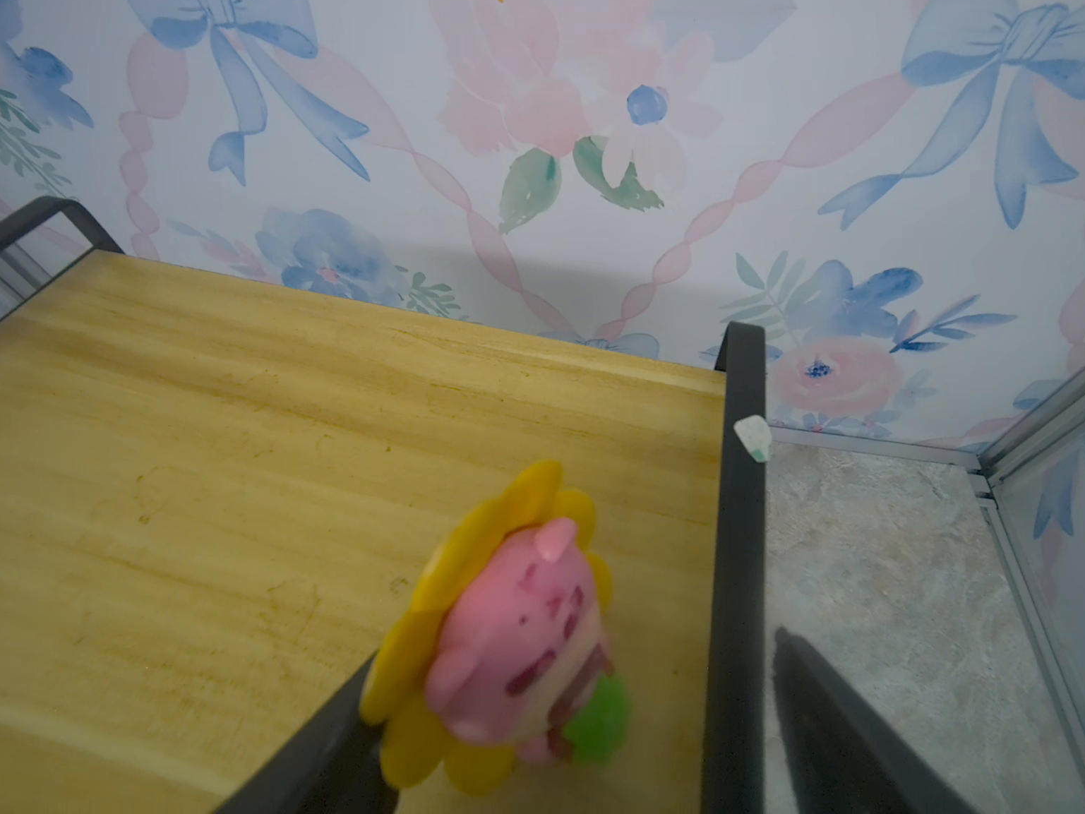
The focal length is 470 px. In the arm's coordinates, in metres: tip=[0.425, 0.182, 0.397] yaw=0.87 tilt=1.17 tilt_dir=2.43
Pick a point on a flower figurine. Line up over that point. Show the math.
Flower figurine: pixel (519, 627)
Where the gripper would land: (590, 661)
Gap right in the picture: about -0.013 m
Gap up in the picture: about 0.002 m
Picture right, in the arm's axes = (cos(yaw), sin(yaw)) = (cos(0.87), sin(0.87)) = (0.645, 0.764)
Picture up, in the arm's axes = (-sin(yaw), cos(yaw)) = (-0.764, 0.645)
Move = gap right * picture right + gap up * picture up = -0.013 * (0.645, 0.764) + 0.002 * (-0.764, 0.645) = (-0.010, -0.009) m
Target = tip + move = (0.425, 0.182) + (-0.010, -0.009) = (0.415, 0.173) m
Distance to move = sqrt((-0.010)^2 + (-0.009)^2) = 0.013 m
Lined up before the move (within 0.02 m)? 0.013 < 0.02, so yes
